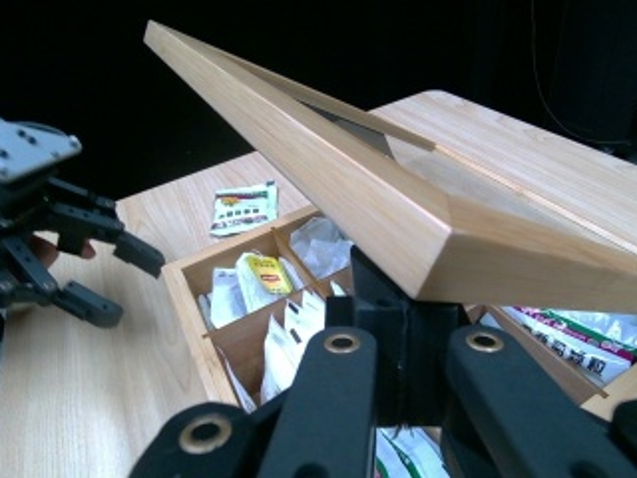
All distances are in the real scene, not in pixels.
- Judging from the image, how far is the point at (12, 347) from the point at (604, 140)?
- 1764 mm
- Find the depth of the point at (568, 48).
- 1436 mm
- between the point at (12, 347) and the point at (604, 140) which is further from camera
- the point at (604, 140)
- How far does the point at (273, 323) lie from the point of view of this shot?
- 245 mm
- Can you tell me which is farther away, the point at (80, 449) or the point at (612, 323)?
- the point at (80, 449)
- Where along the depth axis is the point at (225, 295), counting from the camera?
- 287 mm
